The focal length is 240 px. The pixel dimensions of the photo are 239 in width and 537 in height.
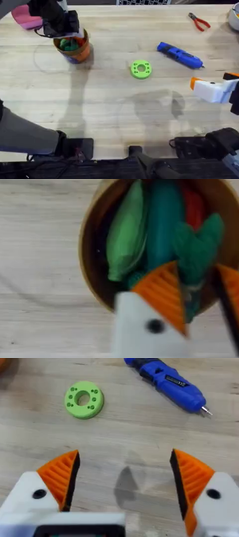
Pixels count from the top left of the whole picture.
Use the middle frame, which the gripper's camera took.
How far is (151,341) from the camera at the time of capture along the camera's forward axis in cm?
10.5

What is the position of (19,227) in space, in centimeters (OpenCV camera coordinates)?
(-11.8, -4.8, 29.2)

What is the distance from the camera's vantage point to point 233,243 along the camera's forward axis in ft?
0.697

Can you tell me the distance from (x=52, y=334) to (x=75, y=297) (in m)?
0.060

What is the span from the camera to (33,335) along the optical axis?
32.3 cm

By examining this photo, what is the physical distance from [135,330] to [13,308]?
0.249 m

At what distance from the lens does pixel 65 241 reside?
0.975ft

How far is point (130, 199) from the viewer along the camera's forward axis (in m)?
0.221

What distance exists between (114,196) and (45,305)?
0.547 feet

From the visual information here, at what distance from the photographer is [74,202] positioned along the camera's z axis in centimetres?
28.8

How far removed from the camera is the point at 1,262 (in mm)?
301

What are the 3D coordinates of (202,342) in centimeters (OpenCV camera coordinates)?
(11.8, 10.5, 33.2)

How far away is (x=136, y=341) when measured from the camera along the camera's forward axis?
4.16 inches

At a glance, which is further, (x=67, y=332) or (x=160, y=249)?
(x=67, y=332)

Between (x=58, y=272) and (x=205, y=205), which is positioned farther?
(x=58, y=272)

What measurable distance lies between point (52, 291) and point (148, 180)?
180 mm

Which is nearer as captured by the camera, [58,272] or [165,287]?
[165,287]
